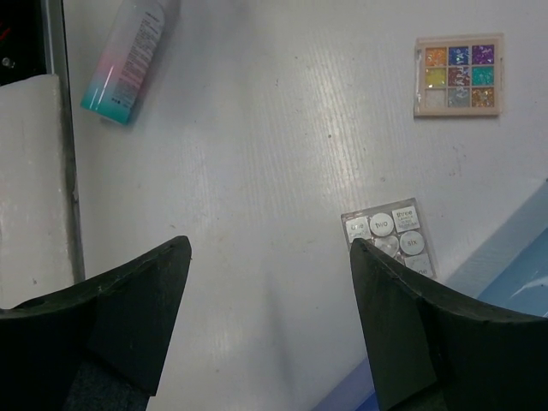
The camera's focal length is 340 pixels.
Prompt: Jaw opening for the small multicoloured palette at (459, 68)?
Options: 0.07 m | 0.13 m
Response: 0.07 m

Prompt: what is distance of the small multicoloured palette at (459, 68) to the camera
Options: 0.62 m | 1.32 m | 0.14 m | 0.29 m
Response: 0.29 m

